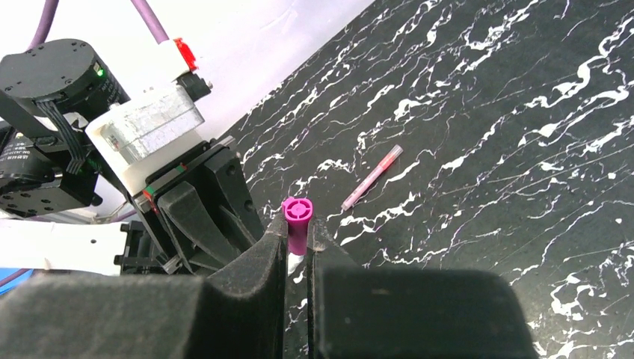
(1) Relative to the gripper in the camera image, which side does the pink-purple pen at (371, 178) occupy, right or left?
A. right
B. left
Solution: A
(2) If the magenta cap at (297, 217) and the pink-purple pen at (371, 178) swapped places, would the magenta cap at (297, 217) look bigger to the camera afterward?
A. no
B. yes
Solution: A
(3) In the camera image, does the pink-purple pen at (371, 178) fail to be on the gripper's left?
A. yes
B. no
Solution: A
